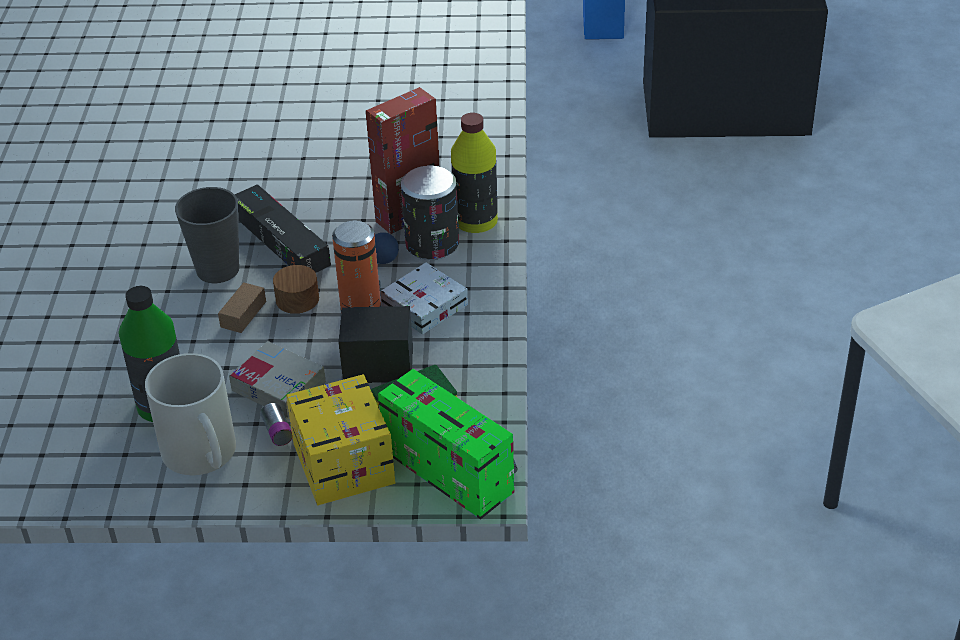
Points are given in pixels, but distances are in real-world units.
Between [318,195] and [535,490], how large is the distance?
0.995 meters

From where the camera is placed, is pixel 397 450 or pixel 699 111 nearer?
pixel 397 450

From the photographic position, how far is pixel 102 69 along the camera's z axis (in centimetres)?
254.2

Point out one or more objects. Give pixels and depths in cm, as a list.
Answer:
- box (242, 307): 204.9 cm
- bottle (475, 176): 213.1 cm

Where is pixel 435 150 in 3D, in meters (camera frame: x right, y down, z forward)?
(-0.061, -0.232, 2.164)

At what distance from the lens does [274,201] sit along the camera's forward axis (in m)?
2.203

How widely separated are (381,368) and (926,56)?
2683 mm

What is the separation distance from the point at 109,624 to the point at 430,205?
3.909 ft

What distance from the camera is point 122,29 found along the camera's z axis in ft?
8.642

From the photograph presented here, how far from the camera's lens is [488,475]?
1.765 metres

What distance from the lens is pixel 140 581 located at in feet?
9.563

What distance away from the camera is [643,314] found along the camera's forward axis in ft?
11.268

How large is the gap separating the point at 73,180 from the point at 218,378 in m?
0.607

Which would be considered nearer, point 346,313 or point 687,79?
point 346,313

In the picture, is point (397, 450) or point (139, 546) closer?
point (397, 450)

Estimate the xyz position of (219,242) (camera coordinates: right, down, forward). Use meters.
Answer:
(-0.342, -0.102, 2.076)

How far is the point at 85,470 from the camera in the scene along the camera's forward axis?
187.4 cm

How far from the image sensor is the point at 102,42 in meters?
2.605
